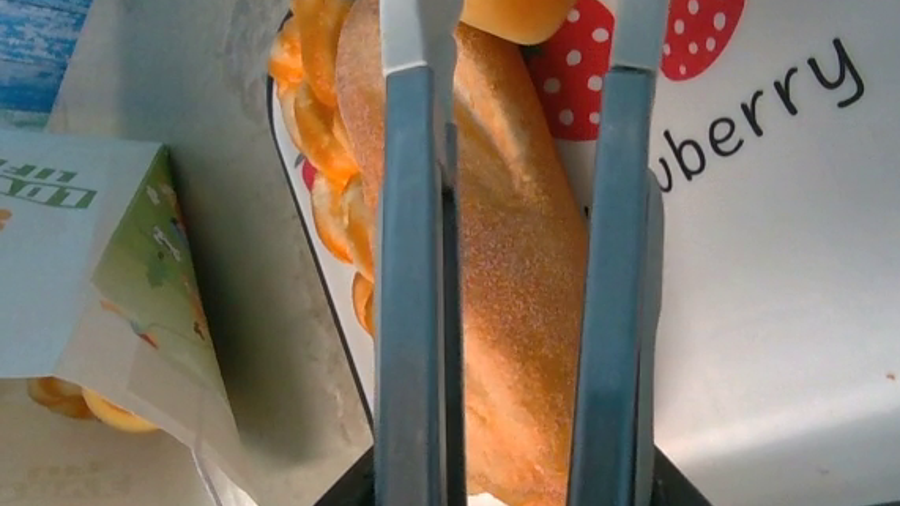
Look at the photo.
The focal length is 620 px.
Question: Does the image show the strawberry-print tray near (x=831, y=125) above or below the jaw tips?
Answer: In the image, the strawberry-print tray near (x=831, y=125) is above the jaw tips.

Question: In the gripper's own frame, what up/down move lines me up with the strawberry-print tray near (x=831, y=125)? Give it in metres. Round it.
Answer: It's 0.03m up in the gripper's frame.

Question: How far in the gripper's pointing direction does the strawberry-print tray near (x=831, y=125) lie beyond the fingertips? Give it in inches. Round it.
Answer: 3in from the fingertips.

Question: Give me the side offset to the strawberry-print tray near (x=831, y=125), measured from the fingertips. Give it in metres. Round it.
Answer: 0.08m right or so.

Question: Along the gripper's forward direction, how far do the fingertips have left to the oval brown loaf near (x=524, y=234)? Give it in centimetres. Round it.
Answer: Roughly 9cm.

